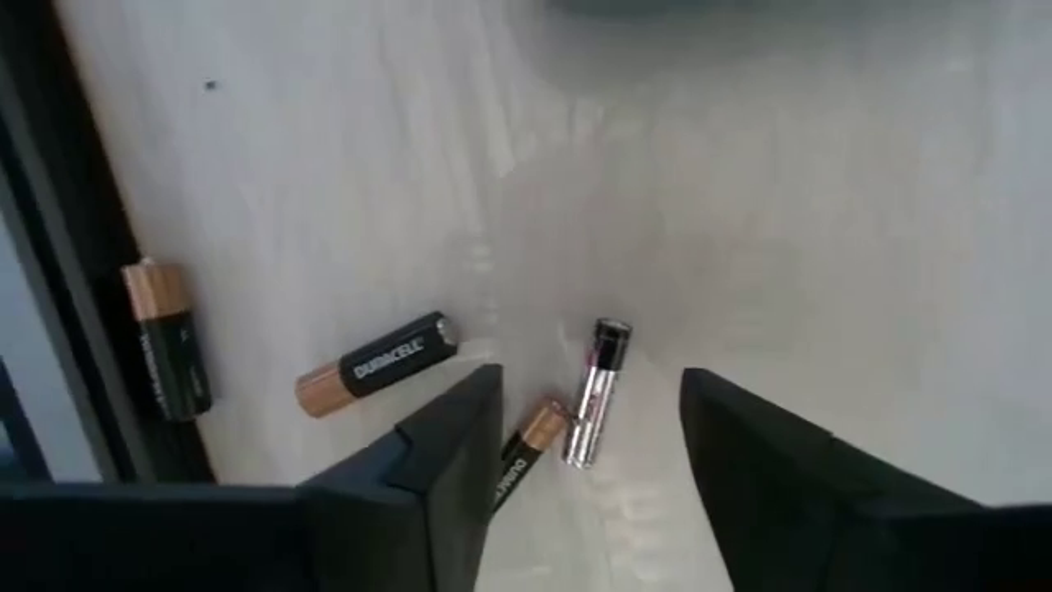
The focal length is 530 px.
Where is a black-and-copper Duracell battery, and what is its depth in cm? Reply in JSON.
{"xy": [418, 344], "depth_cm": 14.7}
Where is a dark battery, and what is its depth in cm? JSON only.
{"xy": [543, 428], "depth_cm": 14.8}
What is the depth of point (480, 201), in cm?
14.8
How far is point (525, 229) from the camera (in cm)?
14.8
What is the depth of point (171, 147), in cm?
15.5
